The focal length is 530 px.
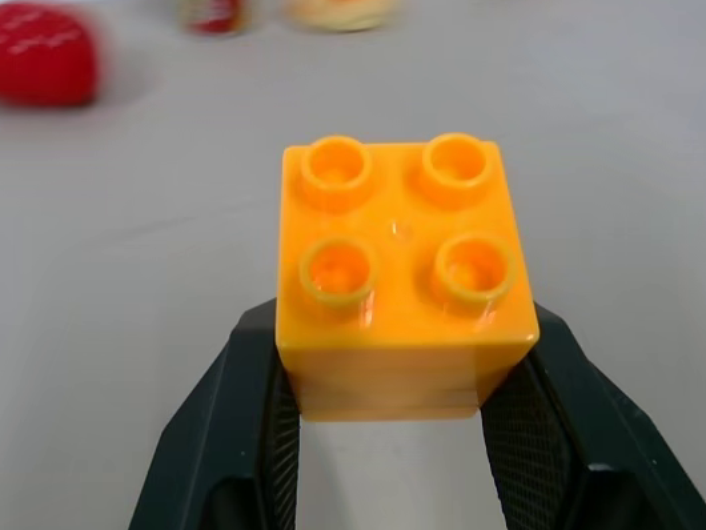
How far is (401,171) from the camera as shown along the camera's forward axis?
0.255 feet

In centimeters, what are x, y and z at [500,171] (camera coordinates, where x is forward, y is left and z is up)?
(7.8, -2.1, 1.4)

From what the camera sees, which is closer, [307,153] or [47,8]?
[307,153]

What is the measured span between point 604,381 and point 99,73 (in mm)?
378

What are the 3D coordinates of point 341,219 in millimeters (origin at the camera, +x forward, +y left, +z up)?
(74, 2, 6)

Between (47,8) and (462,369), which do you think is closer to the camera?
(462,369)

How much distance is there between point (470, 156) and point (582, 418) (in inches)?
1.51

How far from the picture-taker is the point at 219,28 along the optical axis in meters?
0.44

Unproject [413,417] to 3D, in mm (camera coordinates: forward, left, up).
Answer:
(92, -11, -27)

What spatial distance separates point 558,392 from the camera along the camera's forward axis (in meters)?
0.07

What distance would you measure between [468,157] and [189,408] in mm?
52

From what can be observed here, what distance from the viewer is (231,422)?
0.06 metres

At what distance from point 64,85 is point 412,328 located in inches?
13.58

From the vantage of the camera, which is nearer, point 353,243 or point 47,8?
point 353,243

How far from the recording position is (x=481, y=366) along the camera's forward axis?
7.3 centimetres

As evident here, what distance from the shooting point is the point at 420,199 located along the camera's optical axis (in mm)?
76

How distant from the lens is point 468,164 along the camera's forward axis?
0.254 feet

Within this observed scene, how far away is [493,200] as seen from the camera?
7.6 cm

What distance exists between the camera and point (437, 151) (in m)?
0.08

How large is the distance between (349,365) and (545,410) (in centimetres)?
2.5
